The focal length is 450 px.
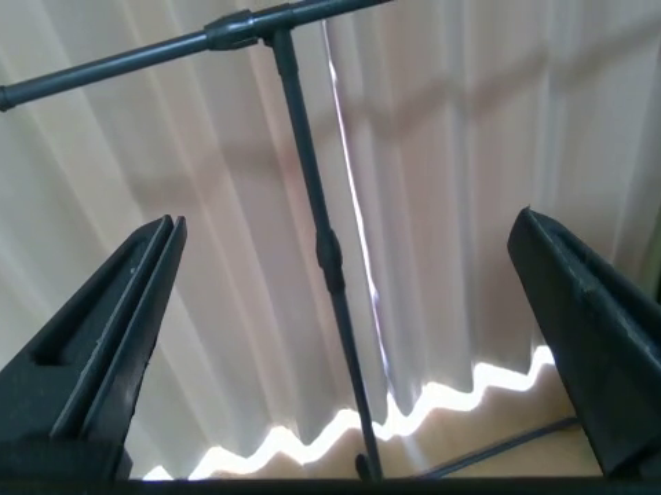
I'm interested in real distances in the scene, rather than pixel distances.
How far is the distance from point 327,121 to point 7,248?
0.589 meters

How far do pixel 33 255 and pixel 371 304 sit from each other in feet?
2.172

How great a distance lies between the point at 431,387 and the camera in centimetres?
123.8

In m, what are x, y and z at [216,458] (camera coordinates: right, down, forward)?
(-0.311, 0.576, 1.209)

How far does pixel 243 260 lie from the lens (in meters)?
0.877

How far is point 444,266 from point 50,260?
77.2cm

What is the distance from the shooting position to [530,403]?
47.74 inches

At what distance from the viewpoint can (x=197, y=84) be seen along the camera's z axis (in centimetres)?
66.8

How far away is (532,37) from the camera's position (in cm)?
74.9

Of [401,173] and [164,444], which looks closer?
[401,173]

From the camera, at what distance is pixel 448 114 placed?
77.7 cm

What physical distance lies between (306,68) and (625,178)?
27.96 inches

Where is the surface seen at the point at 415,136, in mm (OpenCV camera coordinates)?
(150, -199, 810)

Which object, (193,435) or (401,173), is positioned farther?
(193,435)

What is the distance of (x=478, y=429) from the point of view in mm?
1186

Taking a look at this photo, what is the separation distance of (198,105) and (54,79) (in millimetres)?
271

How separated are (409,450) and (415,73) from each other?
36.39 inches

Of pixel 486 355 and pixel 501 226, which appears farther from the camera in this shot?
pixel 486 355

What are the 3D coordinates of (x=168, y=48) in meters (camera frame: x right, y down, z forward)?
(-0.161, -0.198, 0.438)

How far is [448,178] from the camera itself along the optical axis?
84.8 cm

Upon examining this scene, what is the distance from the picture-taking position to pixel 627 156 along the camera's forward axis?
92.2 cm
